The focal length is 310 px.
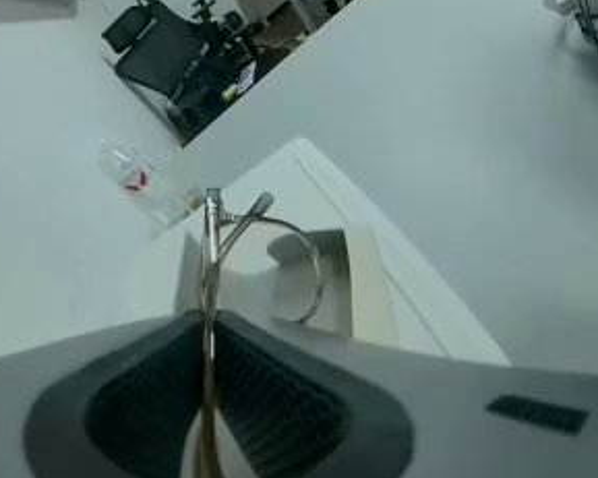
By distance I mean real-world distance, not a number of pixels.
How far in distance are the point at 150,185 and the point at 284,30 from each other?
260.7 centimetres

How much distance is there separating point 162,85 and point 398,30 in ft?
4.725

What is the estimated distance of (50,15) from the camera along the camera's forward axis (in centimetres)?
83.2

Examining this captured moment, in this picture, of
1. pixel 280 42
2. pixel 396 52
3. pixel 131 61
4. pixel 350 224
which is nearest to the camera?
pixel 350 224

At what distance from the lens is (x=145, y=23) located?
1.458 m

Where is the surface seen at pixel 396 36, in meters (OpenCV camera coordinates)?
(0.224, -0.397, 0.568)

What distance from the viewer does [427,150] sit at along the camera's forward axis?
0.414m

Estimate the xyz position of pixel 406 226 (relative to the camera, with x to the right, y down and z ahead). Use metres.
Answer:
(0.126, -0.012, 0.381)

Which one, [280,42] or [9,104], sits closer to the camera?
[9,104]

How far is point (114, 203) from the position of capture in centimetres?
48.5

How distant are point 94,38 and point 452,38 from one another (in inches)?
82.97

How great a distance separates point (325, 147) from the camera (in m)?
0.513

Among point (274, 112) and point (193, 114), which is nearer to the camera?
point (274, 112)

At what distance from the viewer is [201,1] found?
82.72 inches

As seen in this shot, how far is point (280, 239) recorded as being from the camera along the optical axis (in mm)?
182

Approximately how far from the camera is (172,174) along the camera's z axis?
720 mm

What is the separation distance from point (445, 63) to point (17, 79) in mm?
771

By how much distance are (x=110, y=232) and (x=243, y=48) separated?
1.675 m

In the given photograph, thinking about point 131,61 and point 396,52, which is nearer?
point 396,52

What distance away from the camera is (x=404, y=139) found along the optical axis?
442 mm

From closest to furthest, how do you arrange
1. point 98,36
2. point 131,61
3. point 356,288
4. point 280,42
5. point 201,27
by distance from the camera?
point 356,288, point 131,61, point 98,36, point 201,27, point 280,42

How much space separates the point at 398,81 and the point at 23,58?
0.782 m

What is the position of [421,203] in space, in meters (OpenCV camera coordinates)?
(0.147, -0.038, 0.384)
